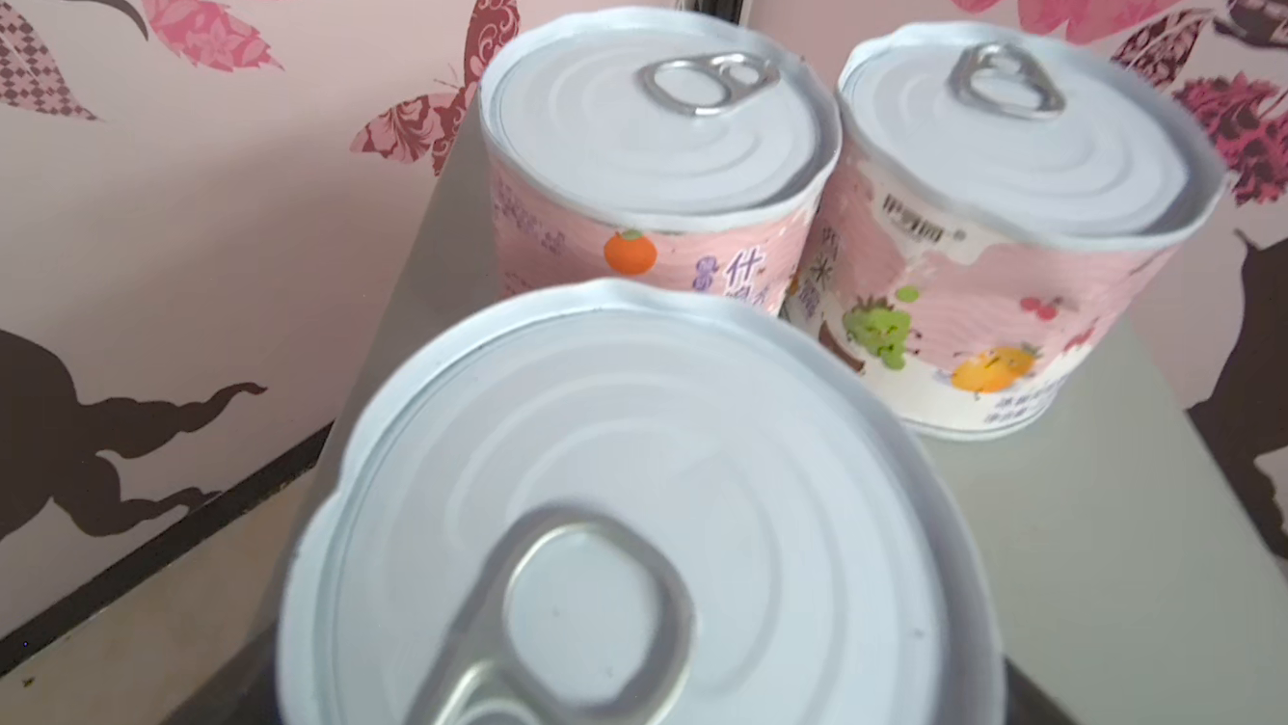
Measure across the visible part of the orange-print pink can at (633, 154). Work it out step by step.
Physical size ≈ 6.8 cm
Opposite edges: (484, 142), (831, 171)
Apparent size = √((831 − 484)² + (171 − 142)²) = 348 px
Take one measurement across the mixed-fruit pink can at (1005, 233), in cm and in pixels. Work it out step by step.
Physical size ≈ 7.2 cm
Opposite edges: (838, 89), (1112, 324)
Apparent size = √((1112 − 838)² + (324 − 89)²) = 361 px
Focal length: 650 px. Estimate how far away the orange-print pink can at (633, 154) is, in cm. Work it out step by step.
Distance from the camera = focal length × physical size ÷ apparent size = 650 × 6.8 ÷ 348 = 12.7 cm
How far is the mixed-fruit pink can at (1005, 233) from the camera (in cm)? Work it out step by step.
Distance from the camera = focal length × physical size ÷ apparent size = 650 × 7.2 ÷ 361 = 13.0 cm
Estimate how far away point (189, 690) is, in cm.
41.0
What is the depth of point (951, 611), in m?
0.069
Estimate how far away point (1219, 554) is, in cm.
14.1
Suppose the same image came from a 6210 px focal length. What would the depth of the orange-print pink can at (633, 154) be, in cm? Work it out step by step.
Distance from the camera = focal length × physical size ÷ apparent size = 6210 × 6.8 ÷ 348 = 121.3 cm
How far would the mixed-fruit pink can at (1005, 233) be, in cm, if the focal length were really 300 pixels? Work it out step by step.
Distance from the camera = focal length × physical size ÷ apparent size = 300 × 7.2 ÷ 361 = 6.0 cm
